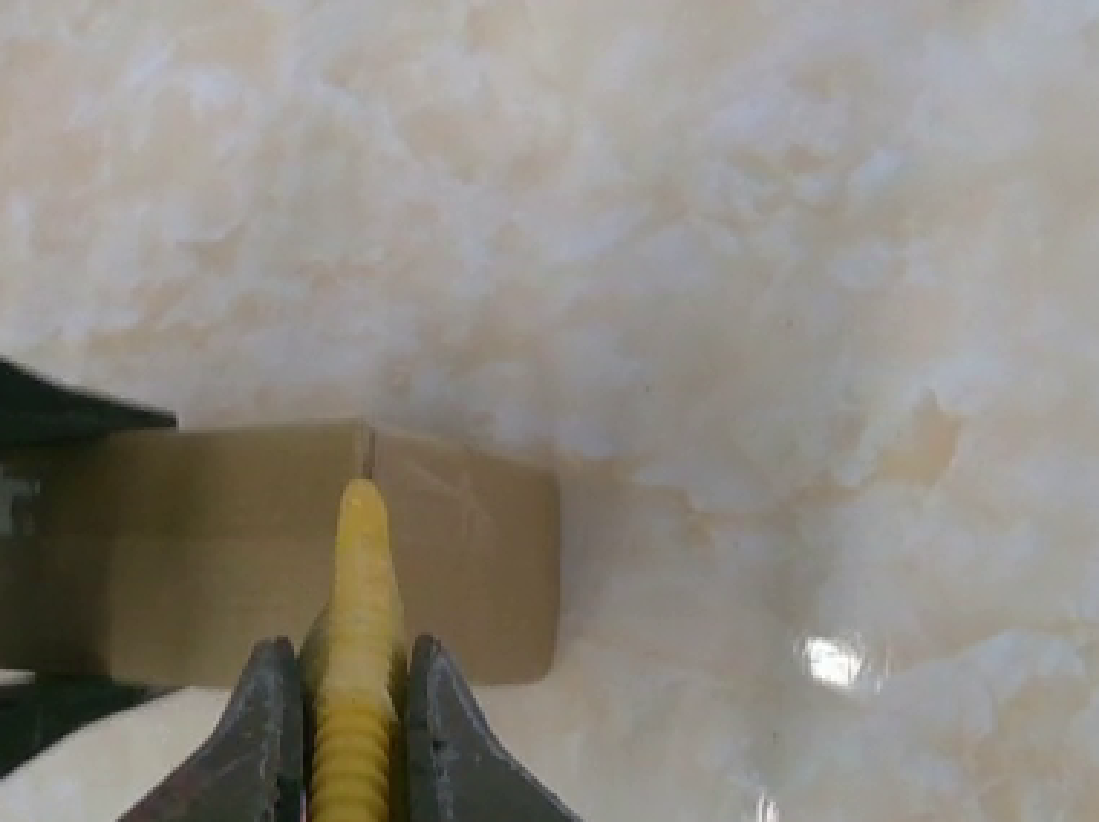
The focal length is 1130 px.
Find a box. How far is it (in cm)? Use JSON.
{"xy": [139, 555], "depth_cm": 23.0}
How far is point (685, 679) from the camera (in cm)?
26.7
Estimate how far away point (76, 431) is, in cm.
23.3
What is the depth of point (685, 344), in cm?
27.7
